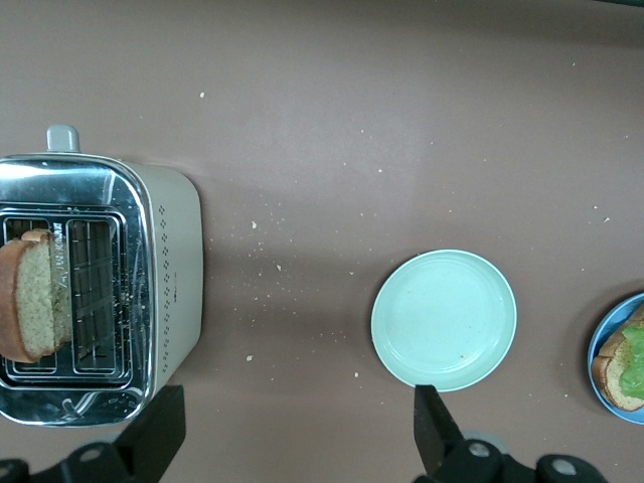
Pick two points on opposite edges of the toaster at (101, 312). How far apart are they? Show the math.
Real span ≈ 24.2 cm
Edge pixels: (101, 157), (101, 424)
Span in the image = 424 - 157 = 267 px
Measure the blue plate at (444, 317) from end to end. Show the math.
Real span ≈ 19.9 cm
Edge pixels: (371, 320), (515, 320)
Span in the image = 515 - 371 = 144 px
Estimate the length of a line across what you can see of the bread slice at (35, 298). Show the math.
Real span ≈ 10.8 cm
Edge pixels: (35, 229), (35, 361)
Span in the image = 361 - 229 = 132 px
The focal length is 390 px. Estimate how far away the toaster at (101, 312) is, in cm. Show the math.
Depth = focal length · real span / span in the image = 390 · 24.2 / 267 = 35.3 cm
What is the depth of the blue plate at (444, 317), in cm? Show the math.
Depth = focal length · real span / span in the image = 390 · 19.9 / 144 = 53.9 cm
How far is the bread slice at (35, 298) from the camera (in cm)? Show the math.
Depth = focal length · real span / span in the image = 390 · 10.8 / 132 = 31.9 cm
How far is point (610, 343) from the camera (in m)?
0.534
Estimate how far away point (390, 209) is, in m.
0.523
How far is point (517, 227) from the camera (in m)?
0.533
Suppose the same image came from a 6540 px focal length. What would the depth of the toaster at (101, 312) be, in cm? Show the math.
Depth = focal length · real span / span in the image = 6540 · 24.2 / 267 = 592.8 cm
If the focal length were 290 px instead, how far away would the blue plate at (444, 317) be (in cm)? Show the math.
Depth = focal length · real span / span in the image = 290 · 19.9 / 144 = 40.1 cm
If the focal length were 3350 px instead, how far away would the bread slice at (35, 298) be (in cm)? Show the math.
Depth = focal length · real span / span in the image = 3350 · 10.8 / 132 = 274.1 cm
